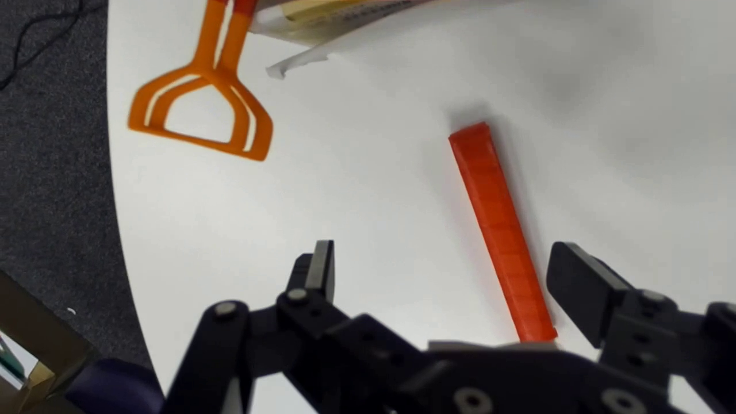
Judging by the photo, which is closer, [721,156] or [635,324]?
[635,324]

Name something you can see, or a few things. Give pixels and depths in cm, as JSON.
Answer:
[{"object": "long red stick", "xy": [499, 224], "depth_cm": 21.3}, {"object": "orange handle", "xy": [258, 129], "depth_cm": 12.2}]

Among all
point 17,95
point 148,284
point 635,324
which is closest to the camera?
point 635,324

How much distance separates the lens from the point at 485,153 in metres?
0.205

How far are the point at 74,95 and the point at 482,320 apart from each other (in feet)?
4.264

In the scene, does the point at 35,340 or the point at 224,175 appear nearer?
the point at 224,175

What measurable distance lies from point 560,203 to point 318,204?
14.0 centimetres

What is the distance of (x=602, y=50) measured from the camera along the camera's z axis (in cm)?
19.2

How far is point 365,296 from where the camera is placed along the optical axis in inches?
10.17

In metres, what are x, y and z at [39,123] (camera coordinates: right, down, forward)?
(-0.956, -0.245, 1.169)

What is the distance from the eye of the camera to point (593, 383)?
0.074 meters

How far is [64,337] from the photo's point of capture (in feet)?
4.474

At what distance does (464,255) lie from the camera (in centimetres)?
23.6

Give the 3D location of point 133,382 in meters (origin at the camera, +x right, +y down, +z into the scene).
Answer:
(-0.396, 0.305, 0.683)

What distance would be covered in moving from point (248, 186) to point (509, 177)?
159mm

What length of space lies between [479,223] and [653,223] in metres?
0.090

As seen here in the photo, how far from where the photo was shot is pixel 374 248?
0.247 metres

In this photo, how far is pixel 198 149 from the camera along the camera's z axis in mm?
253
